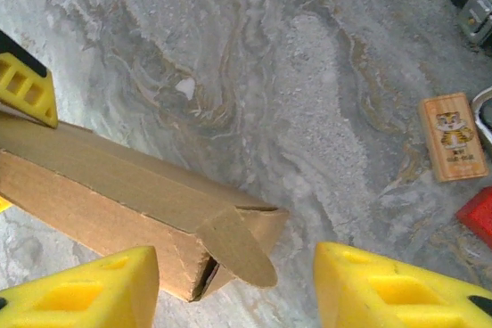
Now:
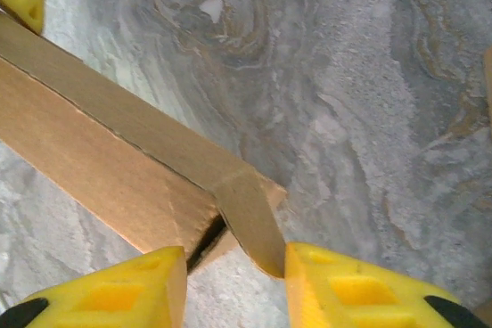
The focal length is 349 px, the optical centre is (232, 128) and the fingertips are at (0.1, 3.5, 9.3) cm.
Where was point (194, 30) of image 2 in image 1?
[173, 108]
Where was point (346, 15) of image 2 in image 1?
[299, 83]
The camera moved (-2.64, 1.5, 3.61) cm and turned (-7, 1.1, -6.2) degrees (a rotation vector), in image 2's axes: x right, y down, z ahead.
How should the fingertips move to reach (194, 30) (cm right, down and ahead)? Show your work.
Match in image 1: (173, 108)
Lens distortion: small
Without the rotation = (173, 108) rotated by (7, -1.1, 6.2) degrees = (170, 58)
Shift in y = 58 − 30 = 28 px
Pixels from centre = 58 − 128 = -70 px
Depth = (focal length × move down − pixels from centre × move ahead) / shift = (349 × 1.5 − (-70) × 3.61) / 28 = (523.5 − (-252.7)) / 28 = 776.2 / 28 = 27.7 cm
Right of the camera = (x − centre x) × depth / focal length = (194 − 232) × 27.7 / 349 = -3.0 cm
Down from the camera = (y − centre y) × depth / focal length = (30 − 128) × 27.7 / 349 = -7.8 cm
Offset = (right, down, depth) − fingertips = (-3.0, -7.8, 27.7) − (0.1, 3.5, 9.3) = (-3.1, -11.3, 18.4) cm
Between the fingers? no
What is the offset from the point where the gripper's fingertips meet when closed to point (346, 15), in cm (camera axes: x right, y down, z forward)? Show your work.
Match in image 1: (299, 83)
Lens distortion: small
Without the rotation = (299, 83) rotated by (7, -1.1, 6.2) degrees = (300, 46)
Shift in x = 300 − 346 = -46 px
Pixels from centre = 300 − 232 = 68 px
Depth = (focal length × move right − pixels from centre × move ahead) / shift = (349 × (-2.64) − 68 × 3.61) / (-46) = (-921.36 − 245.48) / (-46) = -1166.84 / (-46) = 25.4 cm
Right of the camera = (x − centre x) × depth / focal length = (346 − 232) × 25.4 / 349 = 8.3 cm
Down from the camera = (y − centre y) × depth / focal length = (15 − 128) × 25.4 / 349 = -8.2 cm
Offset = (right, down, depth) − fingertips = (8.3, -8.2, 25.4) − (0.1, 3.5, 9.3) = (8.2, -11.7, 16.1) cm
Between the fingers? no
